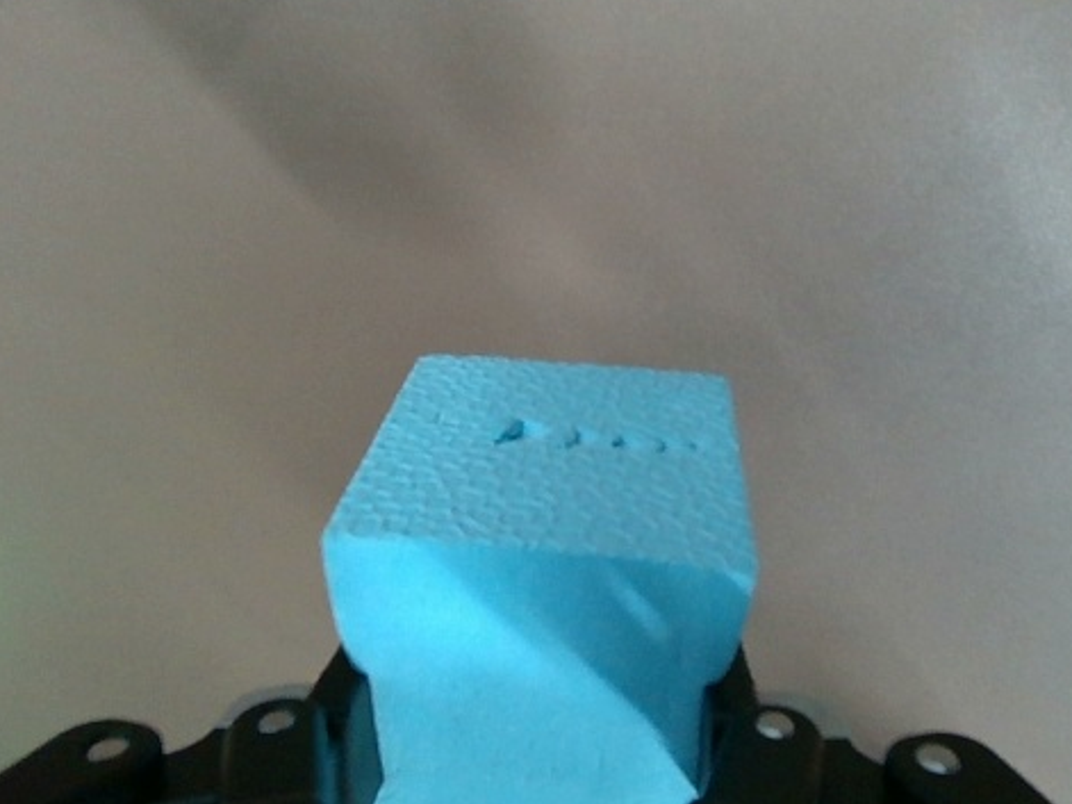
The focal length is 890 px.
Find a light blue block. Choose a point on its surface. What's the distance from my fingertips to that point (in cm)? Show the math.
Where the fingertips would meet: at (548, 673), depth: about 16.4 cm
Light blue block: at (542, 568), depth: about 11.8 cm
Forward = object depth - fingertip depth = 11.8 - 16.4 = -4.6 cm
Right of the fingertips: about 0.2 cm
Down from the fingertips: about -3.2 cm
Distance = sqrt(forward^2 + right^2 + down^2) = sqrt((-4.6)^2 + 0.2^2 + (-3.2)^2) = 5.6 cm
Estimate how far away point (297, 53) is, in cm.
25.1
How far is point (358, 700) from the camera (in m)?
0.126
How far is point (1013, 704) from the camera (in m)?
0.356
